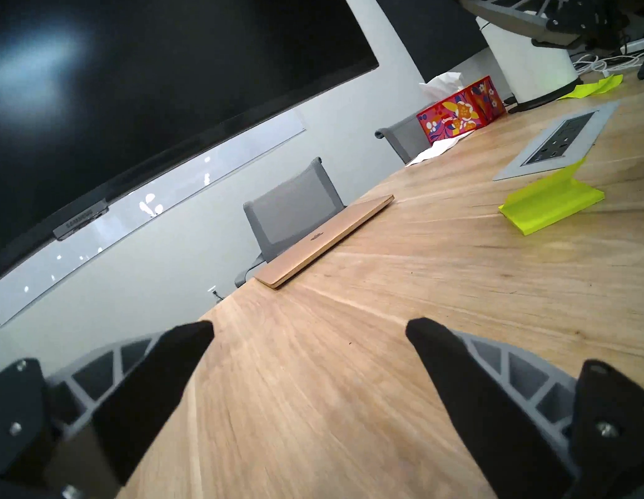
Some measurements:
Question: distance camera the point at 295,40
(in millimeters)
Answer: 322 mm

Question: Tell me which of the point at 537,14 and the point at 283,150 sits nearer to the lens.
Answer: the point at 537,14

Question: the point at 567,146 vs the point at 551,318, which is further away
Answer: the point at 567,146

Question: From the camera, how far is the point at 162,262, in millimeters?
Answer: 2200 mm

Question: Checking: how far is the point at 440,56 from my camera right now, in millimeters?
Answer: 1195 mm

